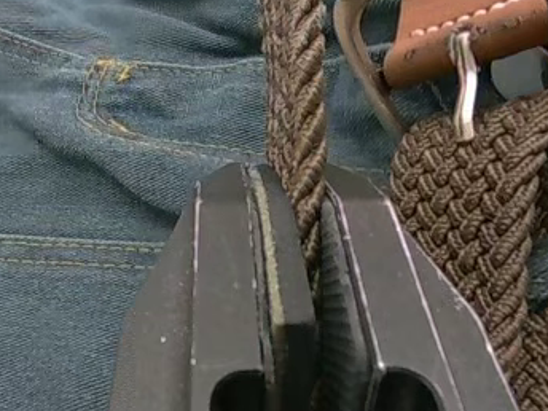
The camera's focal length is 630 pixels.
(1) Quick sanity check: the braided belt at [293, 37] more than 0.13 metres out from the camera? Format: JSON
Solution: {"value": false}
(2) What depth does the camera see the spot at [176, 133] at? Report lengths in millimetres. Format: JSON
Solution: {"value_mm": 203}
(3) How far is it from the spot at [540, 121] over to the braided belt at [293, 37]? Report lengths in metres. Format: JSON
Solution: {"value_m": 0.043}
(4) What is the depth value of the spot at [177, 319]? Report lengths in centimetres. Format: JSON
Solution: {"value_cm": 6.3}
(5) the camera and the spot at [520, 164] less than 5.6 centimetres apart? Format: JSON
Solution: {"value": false}
